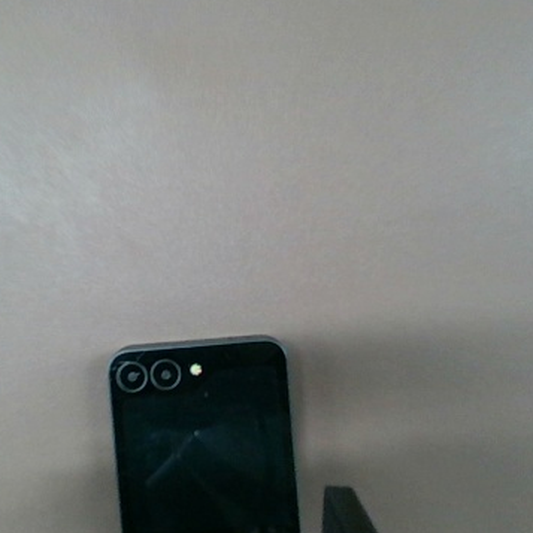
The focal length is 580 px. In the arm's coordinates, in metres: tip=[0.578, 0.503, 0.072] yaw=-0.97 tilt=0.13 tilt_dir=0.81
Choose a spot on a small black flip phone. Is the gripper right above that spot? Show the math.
Small black flip phone: at (203, 445)
Spot straight below the gripper: (172, 442)
Gap right in the image ≈ 0.013 m
Gap up in the image ≈ -0.002 m
Image right, in the arm's axes = (cos(yaw), sin(yaw)) = (cos(-0.97), sin(-0.97)) = (0.565, -0.825)
Image up, in the arm's axes = (-sin(yaw), cos(yaw)) = (0.825, 0.565)
Move = gap right × image right + gap up × image up = 0.013 × (0.565, -0.825) + (-0.002) × (0.825, 0.565) = (0.006, -0.012) m
Target = tip + move = (0.578, 0.503) + (0.006, -0.012) = (0.584, 0.491) m
Distance to move = √(0.006² + (-0.012)²) = 0.013 m
Lined up (within 0.02 m)? 0.013 < 0.02, so yes
